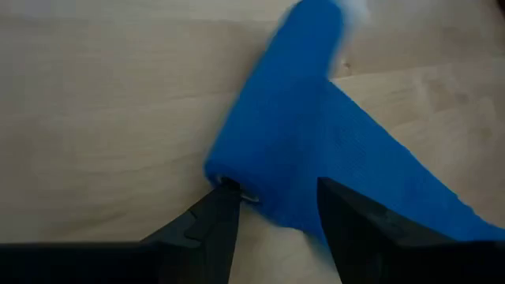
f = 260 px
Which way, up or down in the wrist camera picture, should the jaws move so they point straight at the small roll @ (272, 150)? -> Up.
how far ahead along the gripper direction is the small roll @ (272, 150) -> 13 mm.
